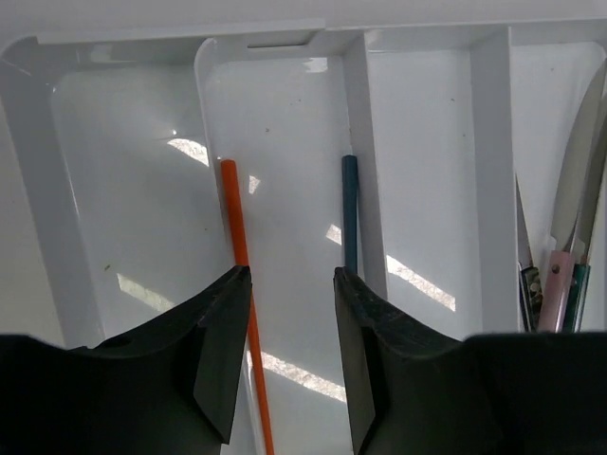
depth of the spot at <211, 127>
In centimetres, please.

The spot at <211, 127> sits about 19.5 cm away.

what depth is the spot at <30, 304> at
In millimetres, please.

Approximately 192 mm.

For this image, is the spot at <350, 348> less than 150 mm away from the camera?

Yes.

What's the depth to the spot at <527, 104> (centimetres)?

I'd say 23.5 cm.

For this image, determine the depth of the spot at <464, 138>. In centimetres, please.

It's roughly 22.7 cm from the lens.

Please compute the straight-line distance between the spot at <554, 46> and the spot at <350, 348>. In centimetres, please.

Close to 25.1 cm.

